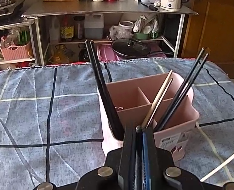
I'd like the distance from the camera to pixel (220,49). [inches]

62.7

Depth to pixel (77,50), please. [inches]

65.9

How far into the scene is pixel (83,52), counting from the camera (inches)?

65.8

